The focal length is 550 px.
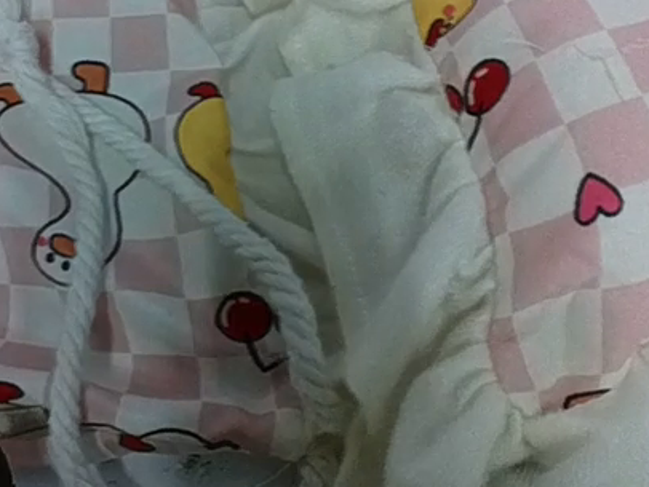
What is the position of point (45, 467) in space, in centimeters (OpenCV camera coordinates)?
(-6.2, 5.3, 10.8)

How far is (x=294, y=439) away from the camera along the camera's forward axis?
0.377 ft

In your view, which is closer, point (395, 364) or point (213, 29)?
point (395, 364)

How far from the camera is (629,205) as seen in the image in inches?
3.56

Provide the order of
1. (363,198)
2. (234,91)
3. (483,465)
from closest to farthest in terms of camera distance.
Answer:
1. (483,465)
2. (363,198)
3. (234,91)

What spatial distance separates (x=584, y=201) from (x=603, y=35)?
0.118ft

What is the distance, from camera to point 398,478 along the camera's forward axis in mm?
90

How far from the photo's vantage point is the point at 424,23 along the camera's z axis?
11.8cm

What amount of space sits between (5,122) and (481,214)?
4.56 inches

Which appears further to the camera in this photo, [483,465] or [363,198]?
[363,198]

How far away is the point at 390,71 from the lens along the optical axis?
117 mm

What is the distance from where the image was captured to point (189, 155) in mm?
132

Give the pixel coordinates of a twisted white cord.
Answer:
(87, 342)

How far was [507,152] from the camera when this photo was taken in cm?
9.8

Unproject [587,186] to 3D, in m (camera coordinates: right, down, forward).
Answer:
(0.047, -0.009, 0.090)

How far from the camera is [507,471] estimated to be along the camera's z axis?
0.279ft

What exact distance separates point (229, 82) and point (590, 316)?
10.4 cm

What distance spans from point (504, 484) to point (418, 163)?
2.36 inches
